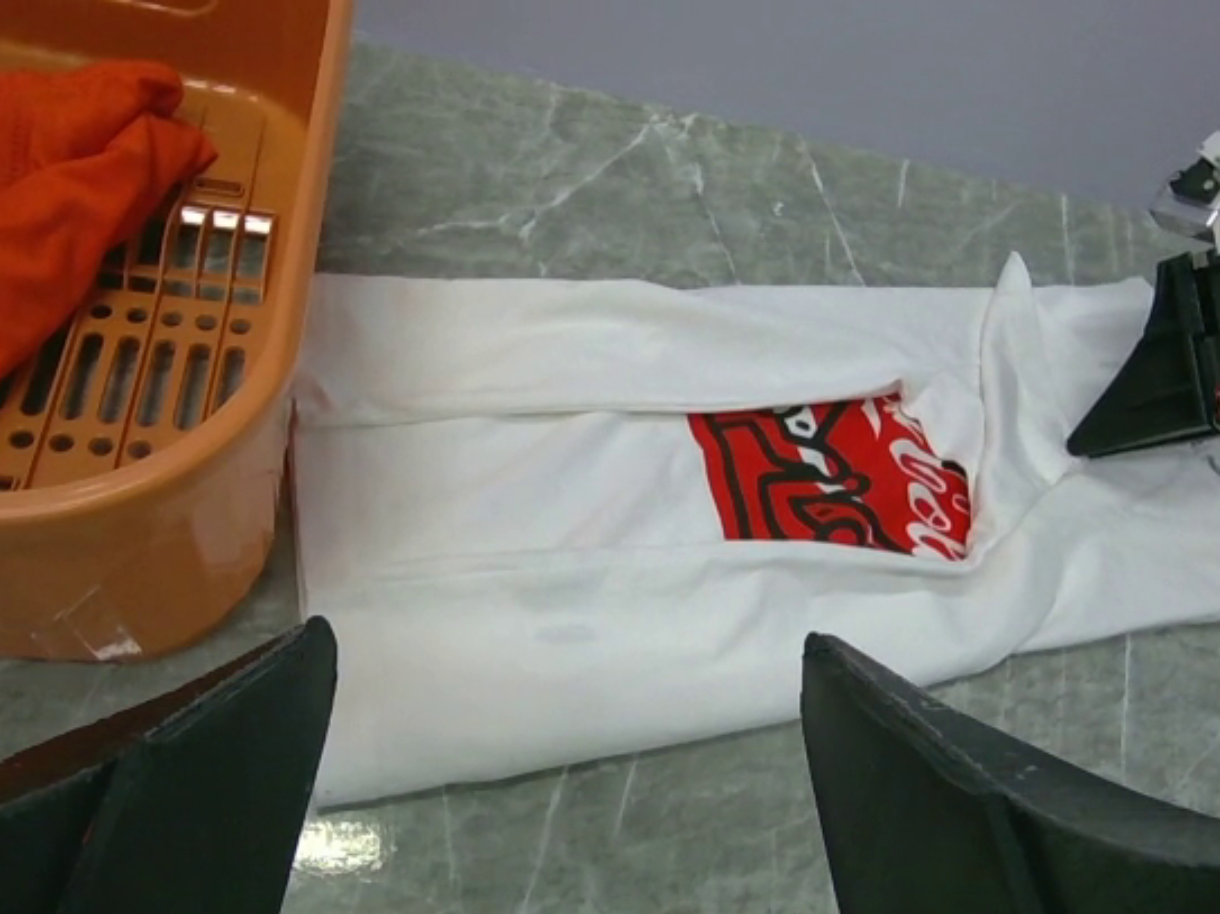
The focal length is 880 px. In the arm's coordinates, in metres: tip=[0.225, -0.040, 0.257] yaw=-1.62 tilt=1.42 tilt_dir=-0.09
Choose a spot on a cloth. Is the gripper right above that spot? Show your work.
Cloth: pixel (531, 585)
Going straight down, the gripper lands at: (425, 884)
Offset right in the picture ≈ 0.034 m
Offset up in the picture ≈ 0.137 m
Picture right, in the arm's axes = (cos(yaw), sin(yaw)) = (cos(-1.62), sin(-1.62)) = (-0.049, -0.999)
Picture up, in the arm's axes = (-sin(yaw), cos(yaw)) = (0.999, -0.049)
Move = offset right × picture right + offset up × picture up = 0.034 × (-0.049, -0.999) + 0.137 × (0.999, -0.049) = (0.135, -0.041) m
Target = tip + move = (0.225, -0.040) + (0.135, -0.041) = (0.360, -0.081) m
Length of the move = √(0.135² + (-0.041)²) = 0.141 m
Lined up (within 0.02 m)? 0.141 ≥ 0.02, so no
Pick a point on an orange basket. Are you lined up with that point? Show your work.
Orange basket: pixel (88, 517)
Going straight down, the gripper lands at: (425, 884)
Offset right in the picture ≈ -0.108 m
Offset up in the picture ≈ 0.057 m
Picture right, in the arm's axes = (cos(yaw), sin(yaw)) = (cos(-1.62), sin(-1.62)) = (-0.049, -0.999)
Picture up, in the arm's axes = (-sin(yaw), cos(yaw)) = (0.999, -0.049)
Move = offset right × picture right + offset up × picture up = -0.108 × (-0.049, -0.999) + 0.057 × (0.999, -0.049) = (0.062, 0.105) m
Target = tip + move = (0.225, -0.040) + (0.062, 0.105) = (0.287, 0.065) m
Length of the move = √(0.062² + 0.105²) = 0.122 m
Lined up (within 0.02 m)? 0.122 ≥ 0.02, so no
